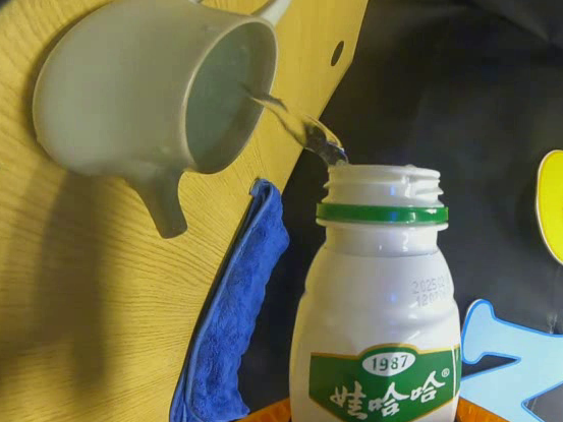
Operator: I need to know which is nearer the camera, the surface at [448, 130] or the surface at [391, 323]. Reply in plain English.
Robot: Looking at the surface at [448, 130] and the surface at [391, 323], the camera sits closer to the surface at [391, 323].
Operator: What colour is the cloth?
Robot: Bright blue
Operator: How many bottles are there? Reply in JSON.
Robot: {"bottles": 1}
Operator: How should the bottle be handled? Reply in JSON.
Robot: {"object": "bottle", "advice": "Grip the body gently without squeezing, and tilt it slowly because it is open and may spill."}
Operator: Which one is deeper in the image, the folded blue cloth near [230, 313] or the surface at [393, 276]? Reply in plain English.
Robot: Between the folded blue cloth near [230, 313] and the surface at [393, 276], the one that lies farther from the camera is the folded blue cloth near [230, 313].
